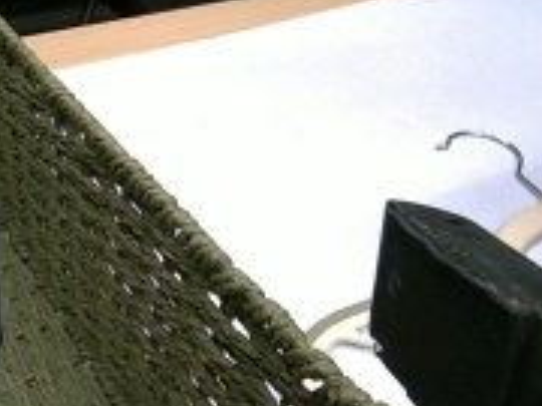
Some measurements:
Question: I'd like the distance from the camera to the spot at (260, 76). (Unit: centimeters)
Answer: 50.5 centimeters

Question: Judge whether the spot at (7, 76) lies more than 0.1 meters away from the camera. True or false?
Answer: true

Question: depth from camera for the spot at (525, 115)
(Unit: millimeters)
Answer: 520 millimeters

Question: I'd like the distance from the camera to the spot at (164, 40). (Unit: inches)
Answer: 21.3 inches

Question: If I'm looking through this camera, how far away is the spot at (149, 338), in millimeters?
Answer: 212 millimeters

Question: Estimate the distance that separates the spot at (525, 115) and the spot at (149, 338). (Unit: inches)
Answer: 15.5 inches

